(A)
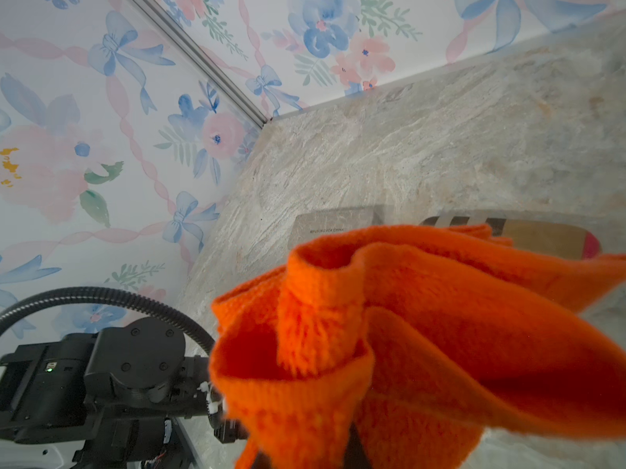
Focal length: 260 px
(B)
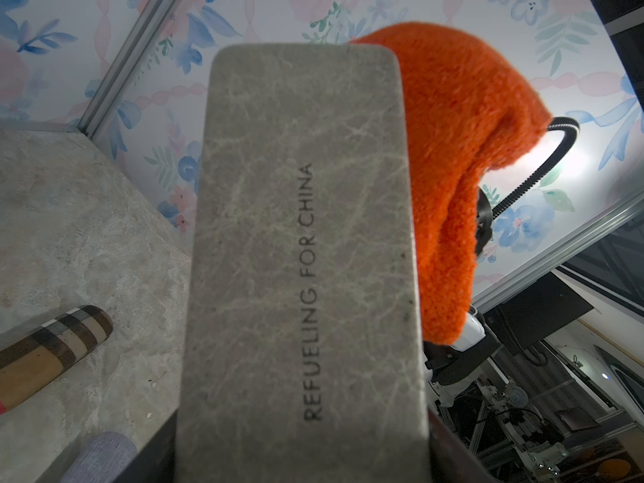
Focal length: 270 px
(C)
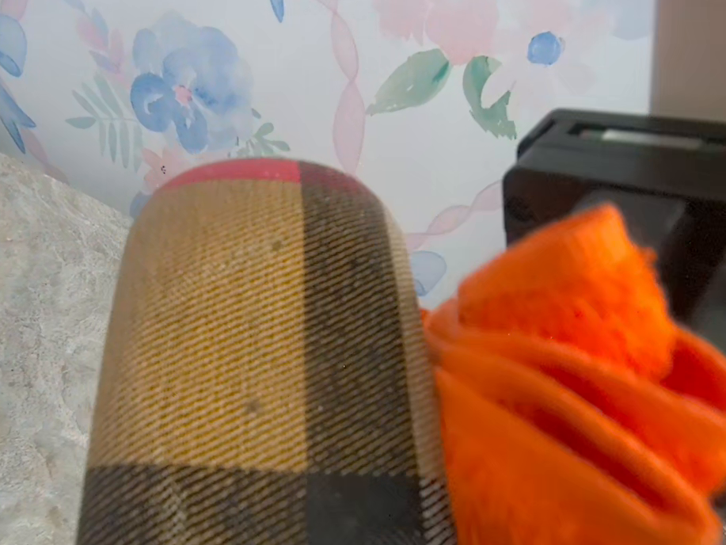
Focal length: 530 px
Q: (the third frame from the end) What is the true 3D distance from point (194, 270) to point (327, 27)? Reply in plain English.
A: Around 0.625 metres.
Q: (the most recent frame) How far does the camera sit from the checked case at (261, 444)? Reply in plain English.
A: Close to 0.077 metres.
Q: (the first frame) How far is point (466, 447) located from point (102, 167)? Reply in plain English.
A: Approximately 0.802 metres.
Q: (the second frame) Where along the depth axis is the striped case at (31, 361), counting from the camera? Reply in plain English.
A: Its depth is about 0.286 metres.
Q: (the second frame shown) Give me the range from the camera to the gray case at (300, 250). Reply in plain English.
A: That's 0.074 metres.
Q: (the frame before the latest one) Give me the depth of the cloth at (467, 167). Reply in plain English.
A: It's about 0.120 metres away.
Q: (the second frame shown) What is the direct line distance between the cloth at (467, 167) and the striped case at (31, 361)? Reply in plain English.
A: roughly 0.457 metres
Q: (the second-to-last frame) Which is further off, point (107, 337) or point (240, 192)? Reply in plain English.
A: Point (107, 337) sits farther back.
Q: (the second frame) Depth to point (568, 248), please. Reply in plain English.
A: About 0.700 metres from the camera.
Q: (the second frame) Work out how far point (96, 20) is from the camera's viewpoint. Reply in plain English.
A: Approximately 0.524 metres.
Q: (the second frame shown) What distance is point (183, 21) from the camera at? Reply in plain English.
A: Close to 0.618 metres.
